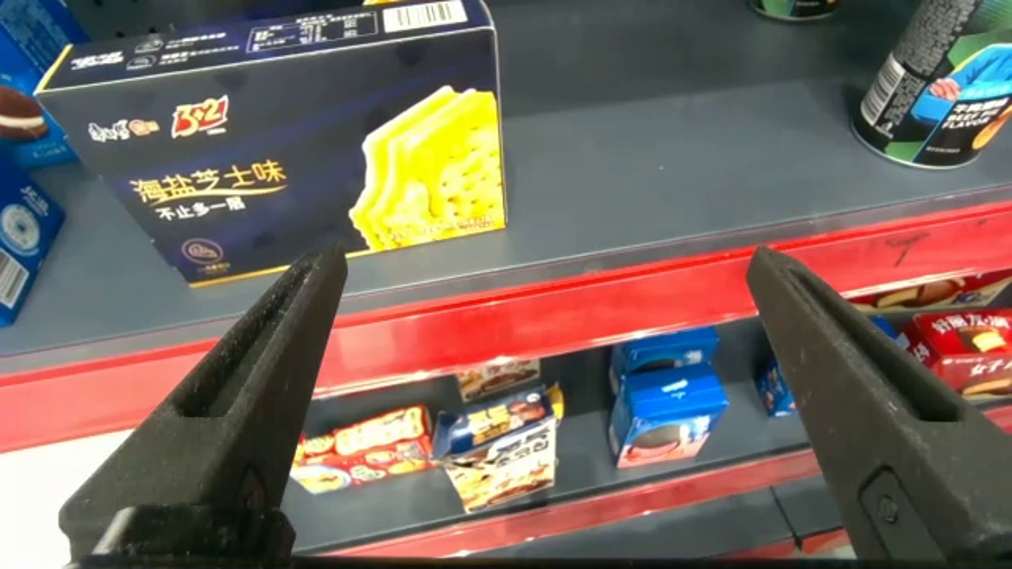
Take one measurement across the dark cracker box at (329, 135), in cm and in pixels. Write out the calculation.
True size ≈ 16.4 cm
Opposite edges: (96, 172), (500, 109)
Size in pixels = √((500 - 96)² + (172 - 109)²) = 409 px
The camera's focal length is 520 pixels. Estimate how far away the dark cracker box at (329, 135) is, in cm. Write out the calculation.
Distance = focal length × true size / size in pixels = 520 × 16.4 / 409 = 20.9 cm
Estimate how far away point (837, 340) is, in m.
0.092
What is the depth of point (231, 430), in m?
0.075
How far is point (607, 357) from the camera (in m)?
0.675
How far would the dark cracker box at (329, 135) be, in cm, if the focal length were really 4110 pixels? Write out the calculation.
Distance = focal length × true size / size in pixels = 4110 × 16.4 / 409 = 164.8 cm
